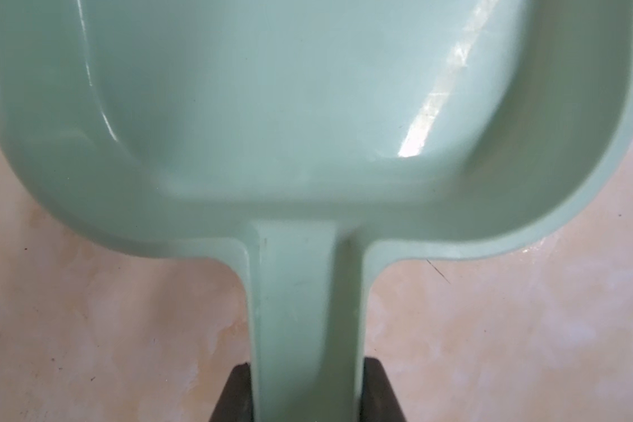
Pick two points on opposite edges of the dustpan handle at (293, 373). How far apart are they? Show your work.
True span ≈ 2.2 cm
Edge pixels: (251, 373), (361, 373)
Span in the image = 361 − 251 = 110 px
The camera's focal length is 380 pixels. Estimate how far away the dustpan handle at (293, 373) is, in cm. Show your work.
Depth = focal length × true span ÷ span in the image = 380 × 2.2 ÷ 110 = 7.6 cm
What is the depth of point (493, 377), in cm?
15.8
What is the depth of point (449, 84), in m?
0.100
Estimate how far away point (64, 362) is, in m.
0.189
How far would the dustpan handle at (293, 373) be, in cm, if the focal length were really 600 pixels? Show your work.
Depth = focal length × true span ÷ span in the image = 600 × 2.2 ÷ 110 = 12.0 cm
